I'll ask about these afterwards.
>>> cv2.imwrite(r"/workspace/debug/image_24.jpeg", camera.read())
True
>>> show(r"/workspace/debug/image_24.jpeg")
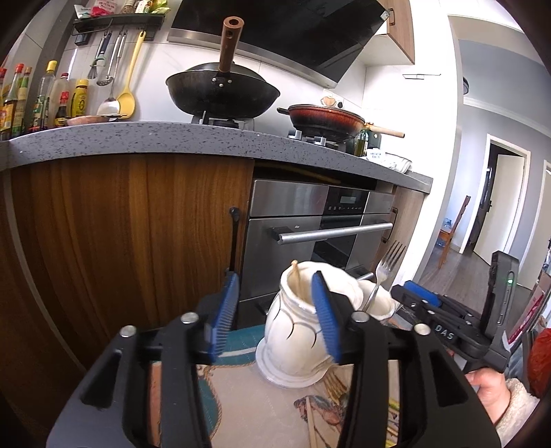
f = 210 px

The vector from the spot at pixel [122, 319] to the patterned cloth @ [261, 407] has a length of 33.5 cm.
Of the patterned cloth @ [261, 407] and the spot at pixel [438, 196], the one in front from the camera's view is the patterned cloth @ [261, 407].
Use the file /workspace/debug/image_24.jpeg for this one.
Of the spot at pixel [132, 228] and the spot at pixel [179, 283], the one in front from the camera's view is the spot at pixel [132, 228].
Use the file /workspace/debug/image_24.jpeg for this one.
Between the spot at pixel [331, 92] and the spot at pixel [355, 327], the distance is 130.3 cm.
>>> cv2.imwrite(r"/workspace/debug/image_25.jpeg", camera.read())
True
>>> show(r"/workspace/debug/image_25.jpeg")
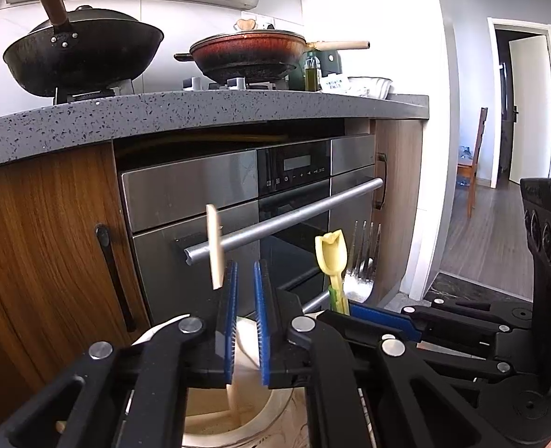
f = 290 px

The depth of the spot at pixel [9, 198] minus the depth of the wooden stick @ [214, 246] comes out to 6.0 cm.
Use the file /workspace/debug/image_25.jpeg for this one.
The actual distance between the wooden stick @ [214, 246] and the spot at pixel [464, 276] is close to 158.3 cm.
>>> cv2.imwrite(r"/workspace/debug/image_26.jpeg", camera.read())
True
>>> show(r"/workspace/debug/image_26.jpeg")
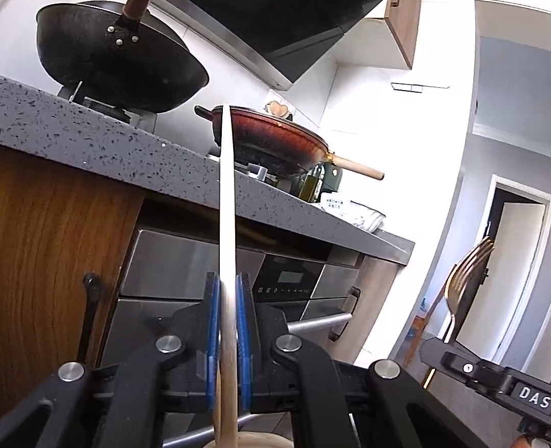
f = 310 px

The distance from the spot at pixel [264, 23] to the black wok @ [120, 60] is 64.9 cm.
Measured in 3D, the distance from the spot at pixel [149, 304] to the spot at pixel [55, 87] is 62.2 cm.
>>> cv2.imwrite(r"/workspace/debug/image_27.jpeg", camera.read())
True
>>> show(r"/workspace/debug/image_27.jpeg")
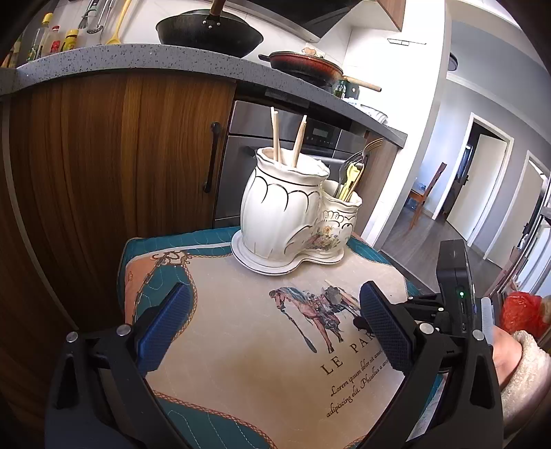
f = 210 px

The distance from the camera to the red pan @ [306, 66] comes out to 62.4 cm.
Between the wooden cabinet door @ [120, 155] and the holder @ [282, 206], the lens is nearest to the holder.
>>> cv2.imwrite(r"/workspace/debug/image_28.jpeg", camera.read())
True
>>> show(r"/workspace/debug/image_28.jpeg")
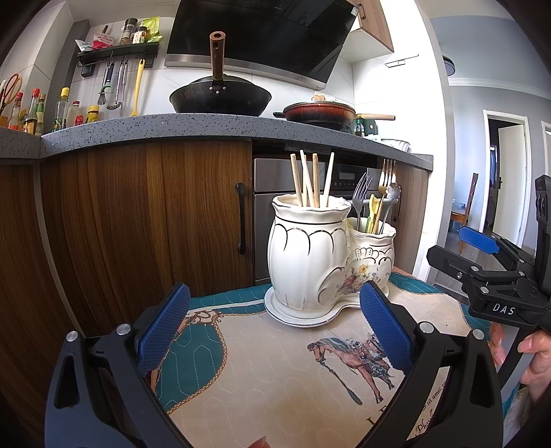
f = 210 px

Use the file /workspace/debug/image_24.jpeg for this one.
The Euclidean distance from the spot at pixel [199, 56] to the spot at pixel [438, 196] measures 133.1 cm.
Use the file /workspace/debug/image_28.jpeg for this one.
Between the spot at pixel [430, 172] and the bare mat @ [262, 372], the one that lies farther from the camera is the spot at pixel [430, 172].
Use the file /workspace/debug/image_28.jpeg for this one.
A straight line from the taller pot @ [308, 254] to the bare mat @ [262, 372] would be 12.8 cm long.
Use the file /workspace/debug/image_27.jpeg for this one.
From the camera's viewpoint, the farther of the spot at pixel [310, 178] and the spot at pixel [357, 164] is the spot at pixel [357, 164].
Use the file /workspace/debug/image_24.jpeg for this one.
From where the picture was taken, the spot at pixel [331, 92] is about 103.5 cm away.
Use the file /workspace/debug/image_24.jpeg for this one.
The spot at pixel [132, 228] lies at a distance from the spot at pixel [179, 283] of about 14.4 cm.
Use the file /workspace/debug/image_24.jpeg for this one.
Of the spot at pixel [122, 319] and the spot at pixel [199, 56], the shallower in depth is the spot at pixel [122, 319].
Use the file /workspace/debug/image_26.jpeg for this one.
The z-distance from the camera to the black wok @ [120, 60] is 36.3 cm.
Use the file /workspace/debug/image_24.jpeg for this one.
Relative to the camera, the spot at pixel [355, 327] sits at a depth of 6.9 cm.
